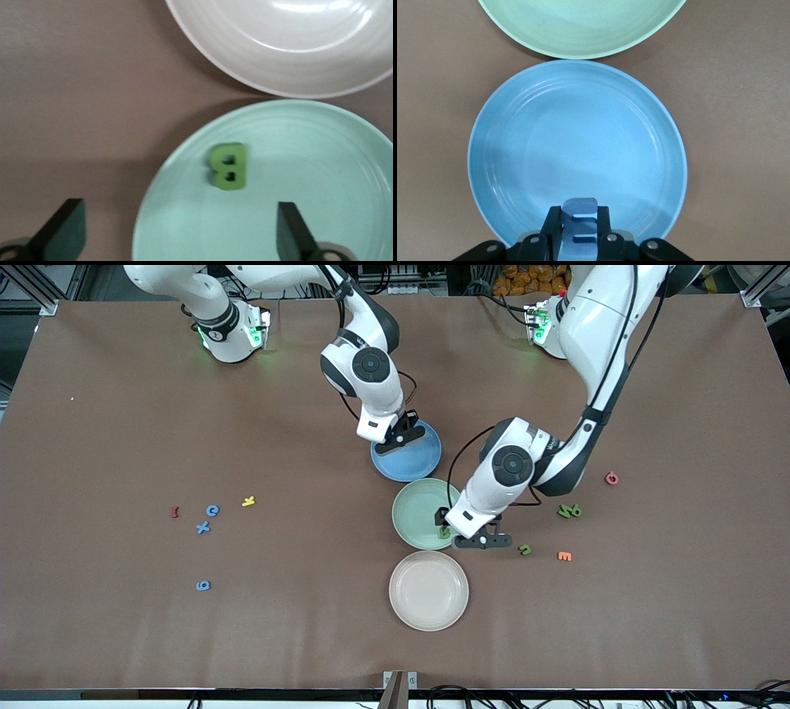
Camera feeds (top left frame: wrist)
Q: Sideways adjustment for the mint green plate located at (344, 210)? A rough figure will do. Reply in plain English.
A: To be in line with the mint green plate located at (344, 210), the fingertips should slide 11cm to the right.
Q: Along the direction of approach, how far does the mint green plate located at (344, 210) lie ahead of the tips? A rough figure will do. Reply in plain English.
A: Along where the gripper points, the separation between its tips and the mint green plate located at (344, 210) is 8cm.
